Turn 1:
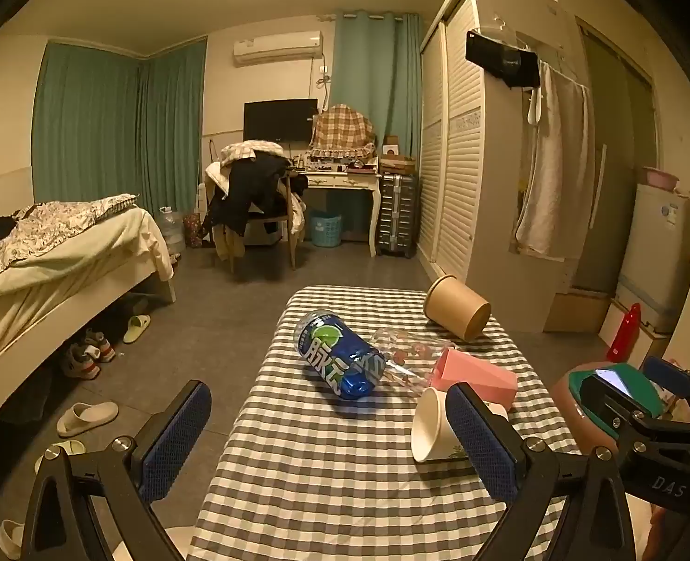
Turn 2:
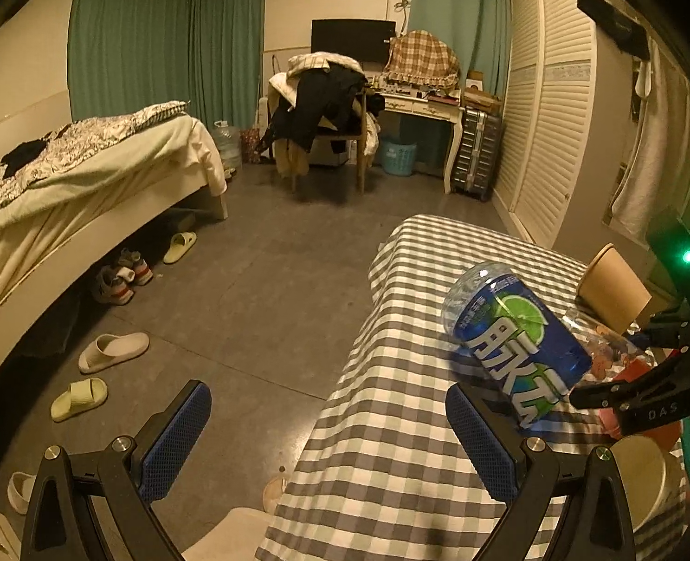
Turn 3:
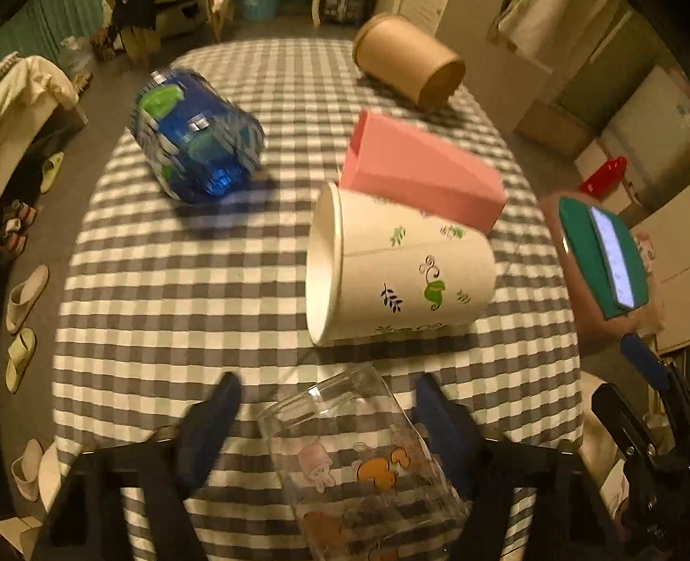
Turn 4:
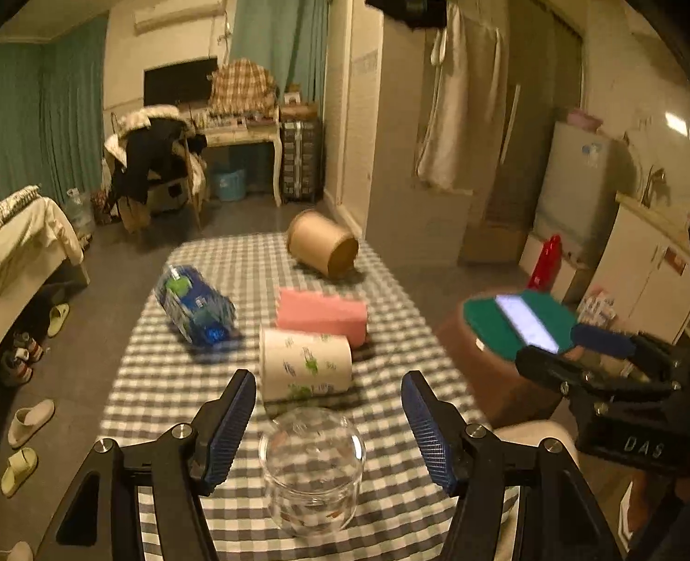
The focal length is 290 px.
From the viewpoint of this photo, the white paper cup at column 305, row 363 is 23 centimetres away.
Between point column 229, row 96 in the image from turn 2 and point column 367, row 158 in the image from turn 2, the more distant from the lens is point column 229, row 96 in the image from turn 2.
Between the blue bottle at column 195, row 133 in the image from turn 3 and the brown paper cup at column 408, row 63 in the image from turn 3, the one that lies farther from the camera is the brown paper cup.
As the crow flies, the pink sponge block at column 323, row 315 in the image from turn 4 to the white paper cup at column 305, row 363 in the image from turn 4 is 7 centimetres.
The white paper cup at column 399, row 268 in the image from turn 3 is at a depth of 11 centimetres.
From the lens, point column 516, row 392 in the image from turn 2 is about 14 centimetres away.
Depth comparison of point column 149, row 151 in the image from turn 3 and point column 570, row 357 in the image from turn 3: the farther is point column 570, row 357 in the image from turn 3.
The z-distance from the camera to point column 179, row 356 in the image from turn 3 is 13 centimetres.
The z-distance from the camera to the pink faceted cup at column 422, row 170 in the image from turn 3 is 14 centimetres.
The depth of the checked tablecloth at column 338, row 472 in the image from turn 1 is 22 centimetres.
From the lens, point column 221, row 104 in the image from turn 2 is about 260 centimetres away.
